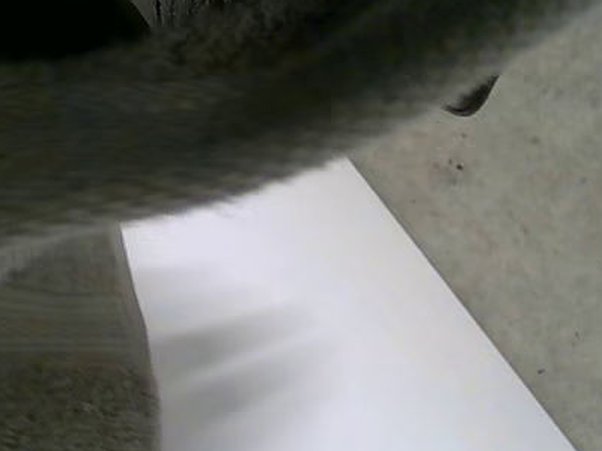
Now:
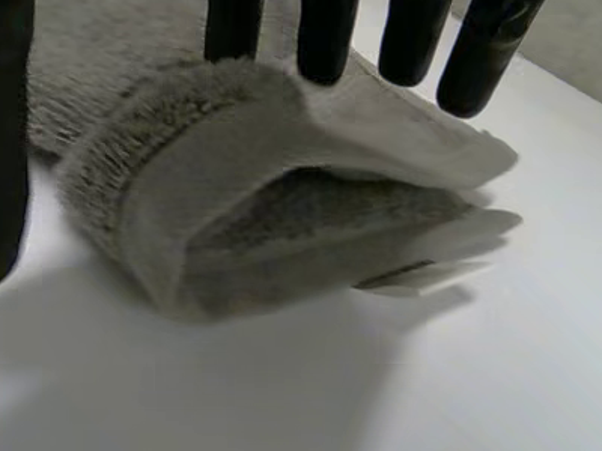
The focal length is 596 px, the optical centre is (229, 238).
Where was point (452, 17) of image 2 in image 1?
[374, 198]
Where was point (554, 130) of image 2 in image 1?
[399, 364]
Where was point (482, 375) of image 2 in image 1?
out of view
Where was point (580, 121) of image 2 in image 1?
[443, 358]
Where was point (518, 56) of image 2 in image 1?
[423, 261]
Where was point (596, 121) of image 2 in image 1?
[465, 361]
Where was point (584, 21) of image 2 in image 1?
[495, 252]
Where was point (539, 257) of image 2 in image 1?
out of view
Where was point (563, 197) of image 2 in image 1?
out of view
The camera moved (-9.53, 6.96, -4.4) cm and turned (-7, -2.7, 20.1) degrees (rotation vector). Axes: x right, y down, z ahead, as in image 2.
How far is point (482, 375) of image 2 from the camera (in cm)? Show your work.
In image 1: out of view, so can't triangulate
Depth by eye ≈ 18.6 cm
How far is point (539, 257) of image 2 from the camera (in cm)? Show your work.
In image 1: out of view, so can't triangulate
Depth by eye ≈ 25.8 cm
